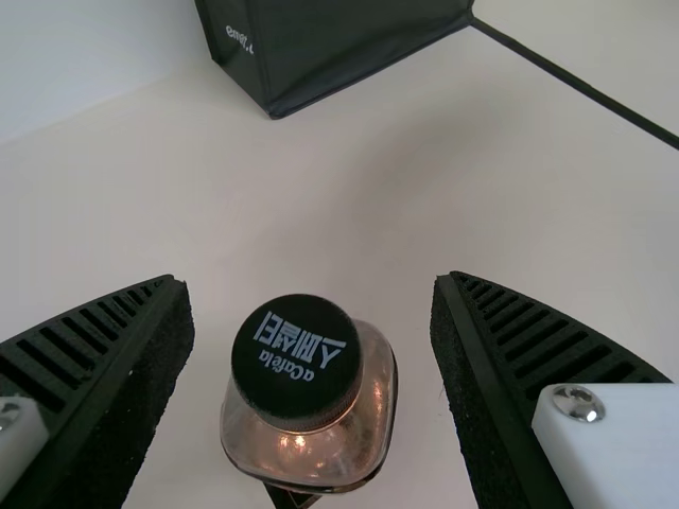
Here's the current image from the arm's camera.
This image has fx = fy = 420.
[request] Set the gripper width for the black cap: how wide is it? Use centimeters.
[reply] 3.7
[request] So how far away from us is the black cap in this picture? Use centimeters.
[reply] 11.8
